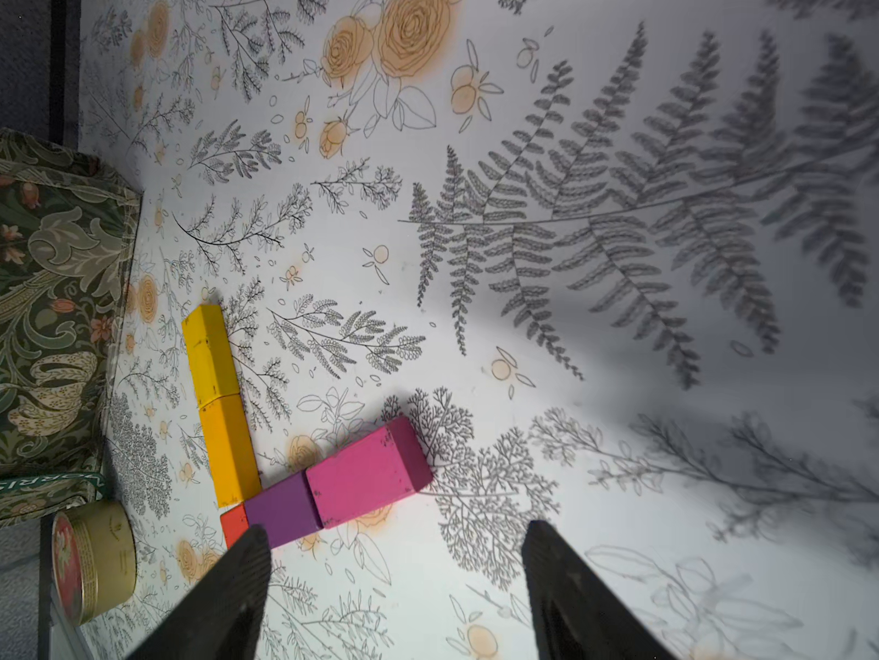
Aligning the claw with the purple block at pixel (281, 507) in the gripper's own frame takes 6.2cm left and 7.9cm down.
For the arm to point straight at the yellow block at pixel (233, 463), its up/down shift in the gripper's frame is 7.9cm down.
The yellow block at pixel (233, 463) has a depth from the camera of 22.4cm.
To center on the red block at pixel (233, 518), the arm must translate left.
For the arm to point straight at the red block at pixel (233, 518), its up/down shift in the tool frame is 10.7cm down.
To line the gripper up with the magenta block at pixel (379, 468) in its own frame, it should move 0.7cm left and 3.0cm down.
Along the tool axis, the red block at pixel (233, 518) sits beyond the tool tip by 9.1cm.
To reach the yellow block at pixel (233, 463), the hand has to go left.
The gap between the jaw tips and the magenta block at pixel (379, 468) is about 6.2cm.
